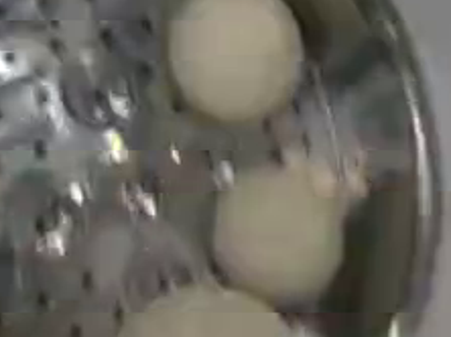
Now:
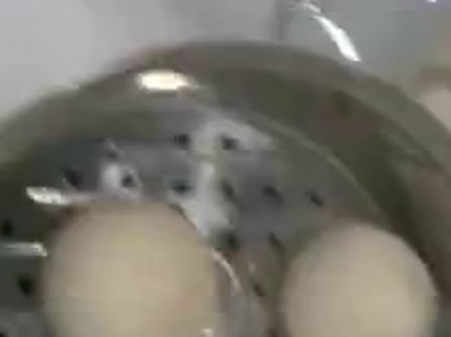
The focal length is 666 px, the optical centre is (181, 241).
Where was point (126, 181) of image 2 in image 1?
out of view
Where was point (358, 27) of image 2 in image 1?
out of view
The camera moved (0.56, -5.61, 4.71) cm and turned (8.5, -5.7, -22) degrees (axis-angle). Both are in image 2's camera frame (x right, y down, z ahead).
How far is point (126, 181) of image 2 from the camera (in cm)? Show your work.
Match in image 1: out of view, so can't triangulate
Depth ≈ 29.9 cm
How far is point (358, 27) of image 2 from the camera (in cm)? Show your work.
Match in image 1: out of view, so can't triangulate
Depth ≈ 53.5 cm
